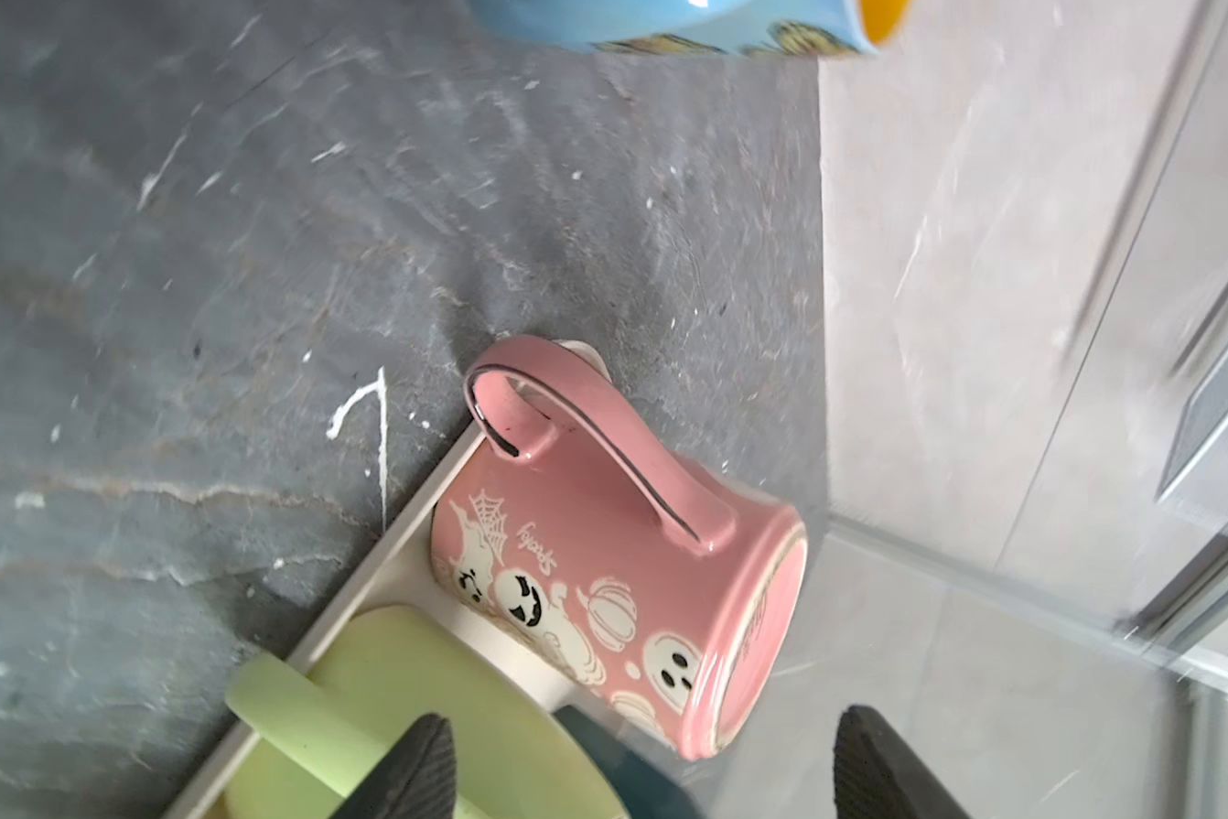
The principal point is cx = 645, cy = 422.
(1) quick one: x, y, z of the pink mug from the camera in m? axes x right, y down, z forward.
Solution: (-0.013, 0.048, 0.192)
